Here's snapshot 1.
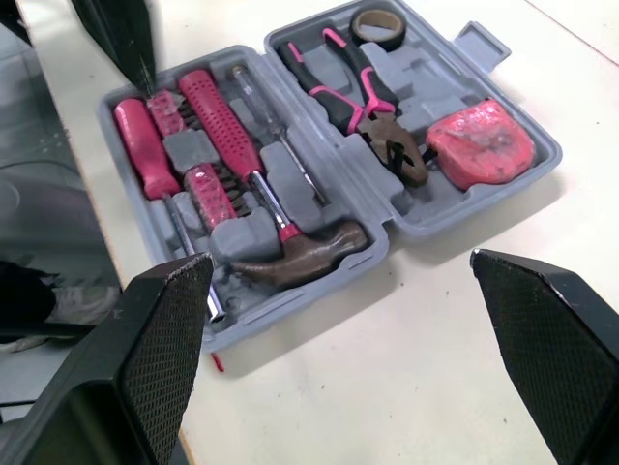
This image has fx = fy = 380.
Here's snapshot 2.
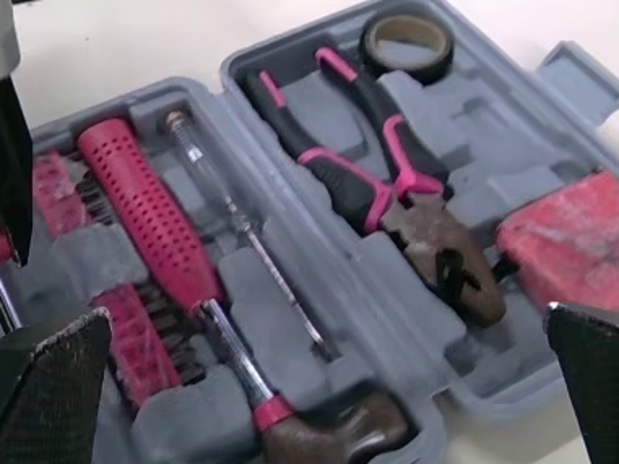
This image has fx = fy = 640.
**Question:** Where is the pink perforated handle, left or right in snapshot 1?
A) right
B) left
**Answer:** B)

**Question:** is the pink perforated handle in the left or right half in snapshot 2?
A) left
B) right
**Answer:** A)

